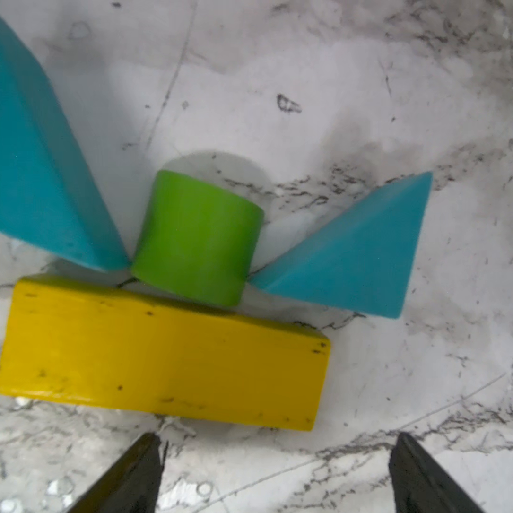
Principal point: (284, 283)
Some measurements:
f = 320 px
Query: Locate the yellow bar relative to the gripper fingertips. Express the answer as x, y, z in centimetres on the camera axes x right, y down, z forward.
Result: [-4.7, -3.3, -1.0]
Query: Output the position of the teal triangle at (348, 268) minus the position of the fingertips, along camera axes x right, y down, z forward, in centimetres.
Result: [1.7, -5.3, -1.0]
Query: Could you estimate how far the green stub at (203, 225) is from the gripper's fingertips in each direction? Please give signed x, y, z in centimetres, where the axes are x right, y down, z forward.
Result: [-2.2, -6.4, -0.7]
